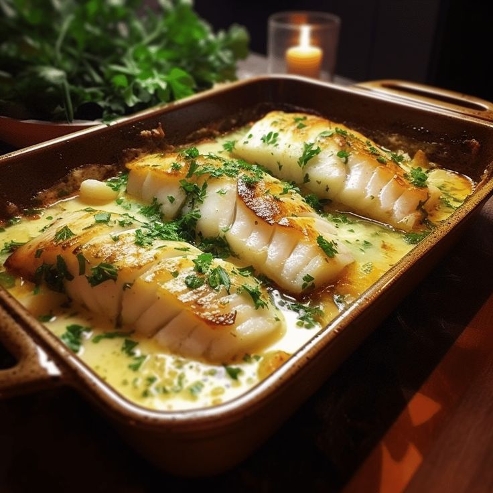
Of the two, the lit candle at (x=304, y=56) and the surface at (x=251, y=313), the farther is the lit candle at (x=304, y=56).
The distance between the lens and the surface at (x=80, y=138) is 56.9 centimeters.
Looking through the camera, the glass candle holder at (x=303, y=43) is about 86.8 centimeters away.
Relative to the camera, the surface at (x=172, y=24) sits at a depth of 77.4 centimeters.
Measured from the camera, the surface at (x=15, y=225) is 53.7 centimeters away.
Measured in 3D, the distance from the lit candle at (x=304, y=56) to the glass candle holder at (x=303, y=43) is 2.9 centimeters.
